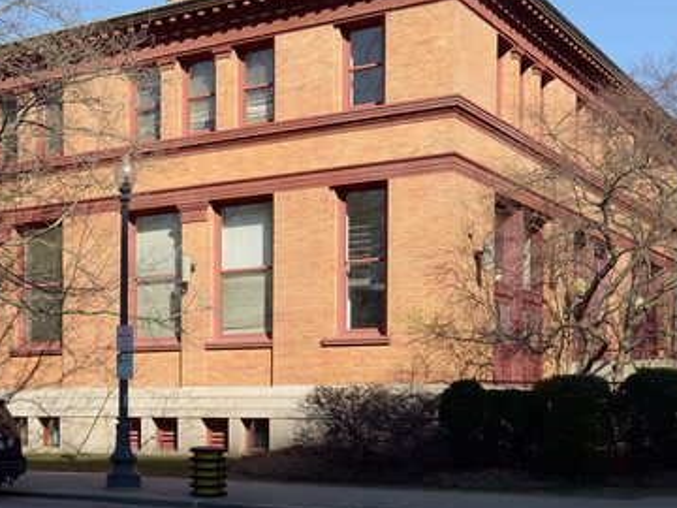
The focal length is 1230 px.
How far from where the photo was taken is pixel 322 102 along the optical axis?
92.2ft

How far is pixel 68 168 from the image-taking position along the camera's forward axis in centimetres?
2950

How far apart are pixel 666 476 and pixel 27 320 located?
1699cm

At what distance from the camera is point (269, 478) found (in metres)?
23.5

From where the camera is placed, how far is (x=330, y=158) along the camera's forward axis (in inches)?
1094

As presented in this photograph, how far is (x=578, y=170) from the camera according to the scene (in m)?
27.4

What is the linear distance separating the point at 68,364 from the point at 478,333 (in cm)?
1077

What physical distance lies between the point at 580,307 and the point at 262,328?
7.07 meters

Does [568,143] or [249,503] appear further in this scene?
[568,143]

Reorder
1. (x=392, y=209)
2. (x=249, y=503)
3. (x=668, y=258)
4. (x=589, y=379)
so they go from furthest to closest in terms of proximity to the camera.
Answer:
(x=668, y=258), (x=392, y=209), (x=589, y=379), (x=249, y=503)

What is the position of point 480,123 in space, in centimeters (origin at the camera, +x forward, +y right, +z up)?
(2804, 313, 294)

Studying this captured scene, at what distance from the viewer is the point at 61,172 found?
2952cm

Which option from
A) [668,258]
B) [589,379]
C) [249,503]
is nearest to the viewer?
[249,503]

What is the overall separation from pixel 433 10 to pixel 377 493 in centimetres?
1124

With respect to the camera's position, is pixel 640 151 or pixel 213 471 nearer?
pixel 213 471

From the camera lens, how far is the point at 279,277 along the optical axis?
2804cm

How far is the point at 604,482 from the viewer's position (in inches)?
863

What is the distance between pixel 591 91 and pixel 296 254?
1279 cm

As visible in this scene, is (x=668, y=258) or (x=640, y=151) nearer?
(x=640, y=151)

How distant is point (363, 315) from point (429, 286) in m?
1.80

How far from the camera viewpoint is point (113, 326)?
30.2 m

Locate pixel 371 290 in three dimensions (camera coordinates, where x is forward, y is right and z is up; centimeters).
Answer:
(2747, 69, -80)

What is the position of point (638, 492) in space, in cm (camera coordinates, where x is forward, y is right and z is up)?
(2114, 483, -387)
